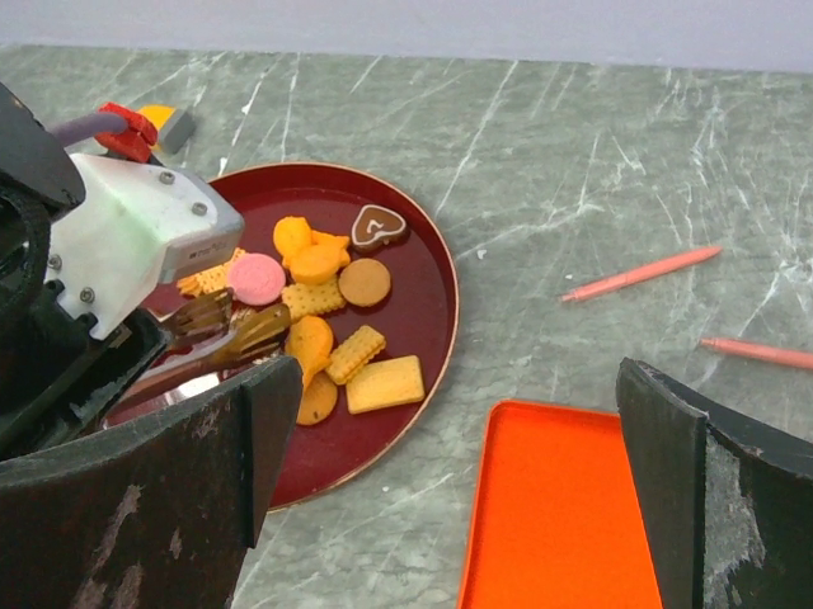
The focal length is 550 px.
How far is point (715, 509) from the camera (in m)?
0.09
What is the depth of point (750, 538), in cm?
7.7
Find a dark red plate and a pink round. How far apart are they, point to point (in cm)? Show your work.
Dark red plate: pixel (316, 190), depth ≈ 50.3 cm
Pink round: pixel (257, 273), depth ≈ 44.5 cm
Offset across the image ≈ 8.4 cm
Depth offset = 50.3 - 44.5 = 5.8 cm
Total distance = sqrt(offset across the image^2 + depth offset^2) = sqrt(8.4^2 + 5.8^2) = 10.2 cm
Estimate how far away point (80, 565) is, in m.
0.07
